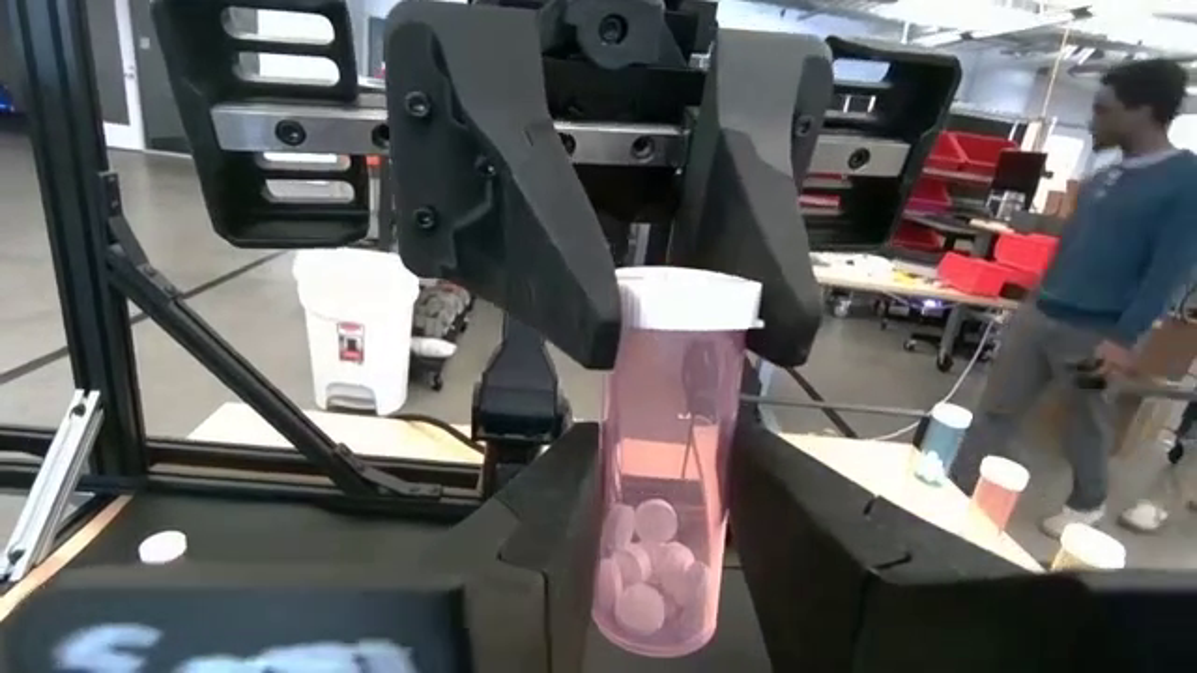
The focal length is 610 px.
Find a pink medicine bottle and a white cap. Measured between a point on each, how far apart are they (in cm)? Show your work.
Pink medicine bottle: at (670, 402), depth ≈ 9.5 cm
White cap: at (679, 300), depth ≈ 9.0 cm
Difference across the image ≈ 1.6 cm
Depth difference = 9.5 − 9.0 = 0.5 cm
Straight-line distance = √(difference across the image² + depth difference²) = √(1.6² + 0.5²) = 1.7 cm
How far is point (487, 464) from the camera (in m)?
0.602
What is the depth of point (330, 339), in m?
2.285
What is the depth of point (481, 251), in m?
0.135
